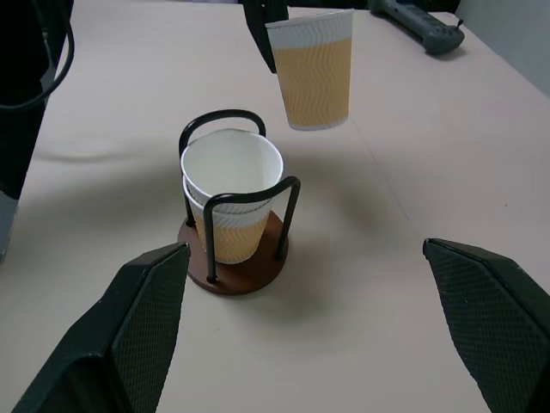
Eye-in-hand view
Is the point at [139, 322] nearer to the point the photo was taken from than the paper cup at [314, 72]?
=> Yes.
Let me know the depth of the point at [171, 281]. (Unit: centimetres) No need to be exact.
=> 9 cm.
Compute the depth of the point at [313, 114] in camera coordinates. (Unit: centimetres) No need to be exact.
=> 28 cm.
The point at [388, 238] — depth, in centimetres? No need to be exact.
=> 35 cm.
